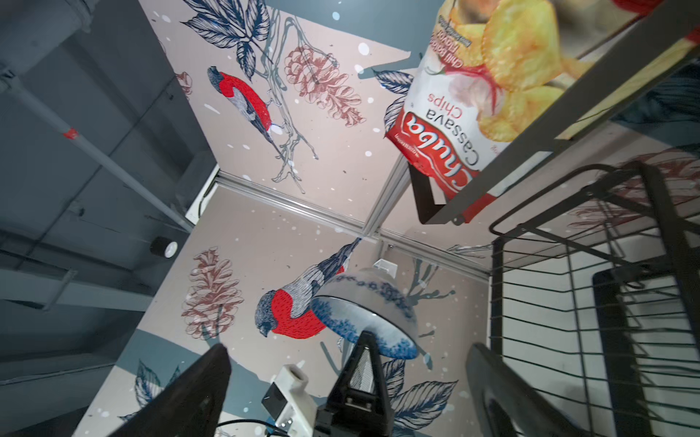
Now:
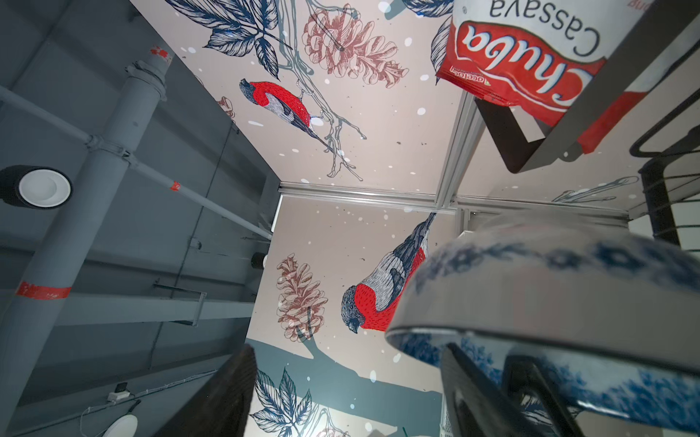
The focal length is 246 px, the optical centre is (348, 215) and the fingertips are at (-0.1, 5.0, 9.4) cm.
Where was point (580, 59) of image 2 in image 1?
[468, 165]
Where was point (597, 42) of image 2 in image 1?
[476, 160]
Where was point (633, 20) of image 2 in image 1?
[492, 156]
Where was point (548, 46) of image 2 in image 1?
[454, 149]
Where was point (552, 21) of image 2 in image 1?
[458, 136]
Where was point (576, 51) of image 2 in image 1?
[467, 160]
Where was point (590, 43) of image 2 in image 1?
[473, 159]
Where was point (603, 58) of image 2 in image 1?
[478, 170]
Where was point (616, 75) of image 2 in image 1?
[483, 182]
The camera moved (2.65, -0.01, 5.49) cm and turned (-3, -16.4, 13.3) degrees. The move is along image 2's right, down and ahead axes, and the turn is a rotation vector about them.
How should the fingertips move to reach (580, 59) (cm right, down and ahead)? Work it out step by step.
Same point in image 1: (468, 165)
Lens distortion: small, but non-square pixels can throw off triangulation
Estimated depth ~ 18.1 cm
Right of the camera ~ 17.2 cm
Down from the camera ~ -10.8 cm
Offset = (right, down, depth) - fingertips = (17.2, -10.8, 18.1) - (-0.1, 5.0, 9.4) = (17.3, -15.8, 8.7) cm
Between the fingers? no
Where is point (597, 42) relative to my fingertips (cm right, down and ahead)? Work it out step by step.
Same point in image 1: (476, 160)
Lens distortion: small, but non-square pixels can throw off triangulation
Estimated depth ~ 16.7 cm
Right of the camera ~ 17.0 cm
Down from the camera ~ -11.0 cm
Offset = (right, down, depth) - fingertips = (17.0, -11.0, 16.7) - (-0.1, 5.0, 9.4) = (17.1, -16.0, 7.3) cm
Between the fingers? no
